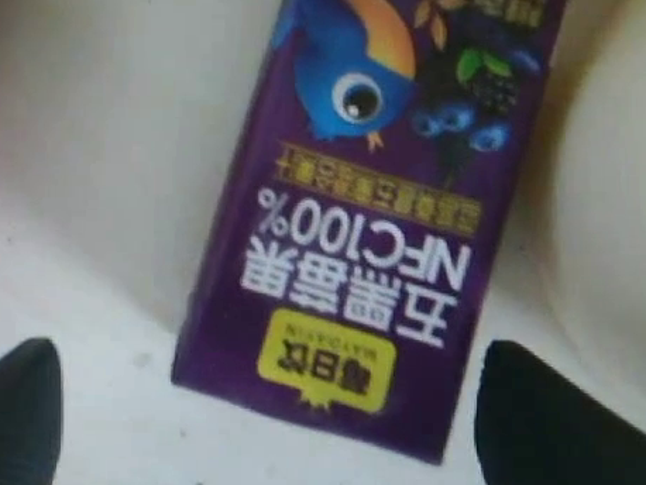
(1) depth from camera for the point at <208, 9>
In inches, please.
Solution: 6 in
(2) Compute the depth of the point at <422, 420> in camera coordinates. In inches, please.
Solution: 5 in
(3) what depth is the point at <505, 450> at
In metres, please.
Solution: 0.11 m
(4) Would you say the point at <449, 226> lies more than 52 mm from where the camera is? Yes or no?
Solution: yes
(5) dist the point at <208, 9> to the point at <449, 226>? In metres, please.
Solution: 0.07 m
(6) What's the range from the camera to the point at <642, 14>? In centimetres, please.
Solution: 14 cm
